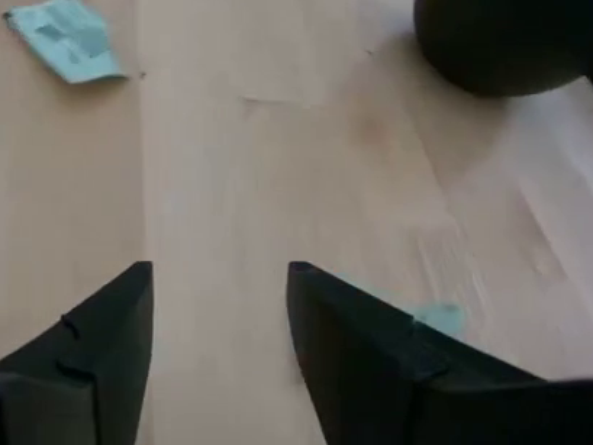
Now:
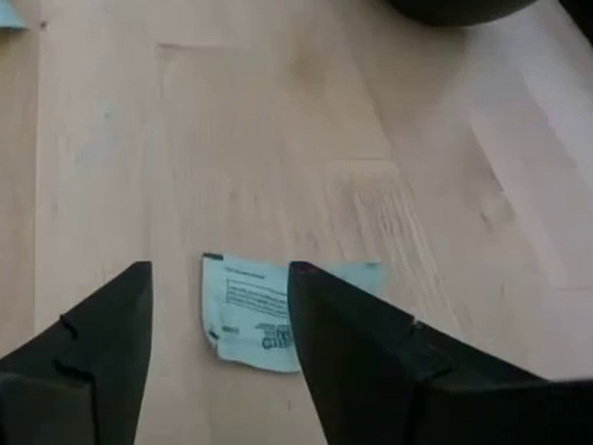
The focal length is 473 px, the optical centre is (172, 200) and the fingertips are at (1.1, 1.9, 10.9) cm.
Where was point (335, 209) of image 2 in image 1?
[403, 256]
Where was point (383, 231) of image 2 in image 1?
[446, 278]
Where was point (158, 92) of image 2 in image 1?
[243, 141]
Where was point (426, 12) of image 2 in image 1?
[472, 82]
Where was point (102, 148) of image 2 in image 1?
[197, 189]
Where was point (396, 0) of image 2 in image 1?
[444, 70]
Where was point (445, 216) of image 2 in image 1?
[501, 268]
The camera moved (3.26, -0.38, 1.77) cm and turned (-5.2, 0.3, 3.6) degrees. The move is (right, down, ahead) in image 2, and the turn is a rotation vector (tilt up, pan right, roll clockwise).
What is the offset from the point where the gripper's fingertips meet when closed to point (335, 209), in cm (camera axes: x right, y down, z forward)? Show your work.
Match in image 1: (403, 256)
Lens distortion: small
With the camera's turn undone = (403, 256) rotated by (5.2, -0.3, -3.6) degrees = (400, 198)
Parallax in x = 400 - 335 = 65 px
Pixels from centre = 400 - 172 = 228 px
Depth = (focal length * move right - pixels from centre * move ahead) / parallax = (473 * 3.26 - 228 * 1.77) / 65 = (1541.98 - 403.56) / 65 = 1138.42 / 65 = 17.5 cm
Right of the camera = (x - centre x) * depth / focal length = (335 - 172) * 17.5 / 473 = 6.0 cm
Down from the camera = (y - centre y) * depth / focal length = (209 - 200) * 17.5 / 473 = 0.3 cm
From the fingertips = (right, down, depth) - fingertips = (6.0, 0.3, 17.5) - (1.1, 1.9, 10.9) = (4.9, -1.6, 6.6) cm
Between the fingers? no
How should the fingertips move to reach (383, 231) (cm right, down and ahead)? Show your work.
Match in image 1: (446, 278)
Lens distortion: small
With the camera's turn undone = (446, 278) rotated by (5.2, -0.3, -3.6) degrees = (443, 217)
Parallax in x = 443 - 383 = 60 px
Pixels from centre = 443 - 172 = 271 px
Depth = (focal length * move right - pixels from centre * move ahead) / parallax = (473 * 3.26 - 271 * 1.77) / 60 = (1541.98 - 479.67) / 60 = 1062.31 / 60 = 17.7 cm
Right of the camera = (x - centre x) * depth / focal length = (383 - 172) * 17.7 / 473 = 7.9 cm
Down from the camera = (y - centre y) * depth / focal length = (231 - 200) * 17.7 / 473 = 1.2 cm
From the fingertips = (right, down, depth) - fingertips = (7.9, 1.2, 17.7) - (1.1, 1.9, 10.9) = (6.8, -0.7, 6.8) cm
Between the fingers? no
